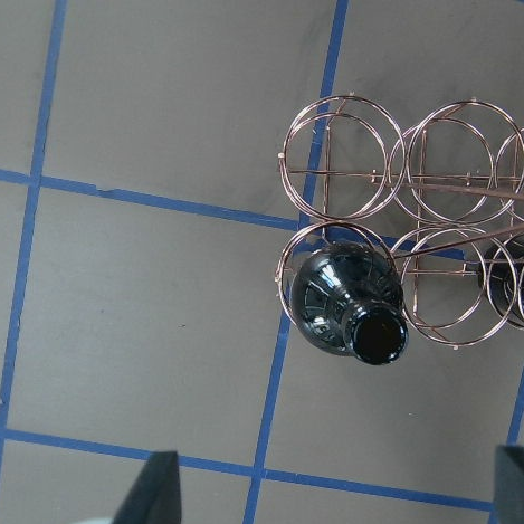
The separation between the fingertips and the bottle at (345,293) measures 14.2cm.
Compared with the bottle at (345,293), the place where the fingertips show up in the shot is lower.
